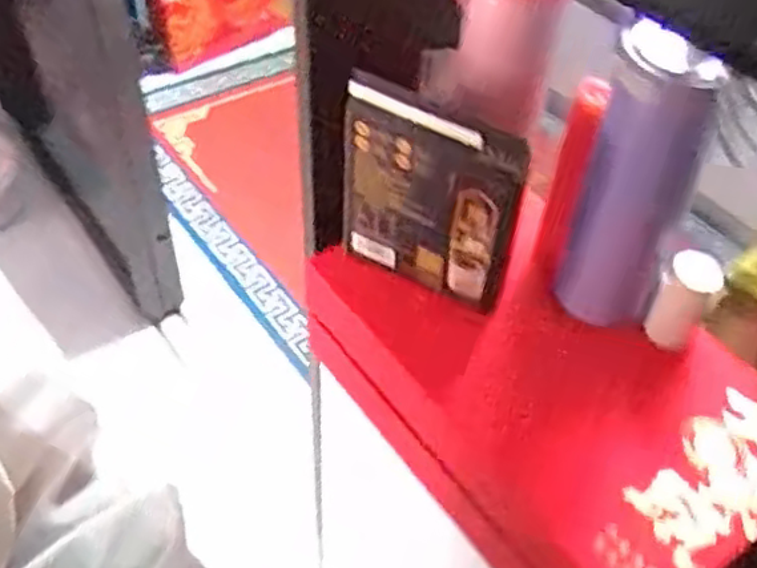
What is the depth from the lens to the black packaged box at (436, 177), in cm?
54.7
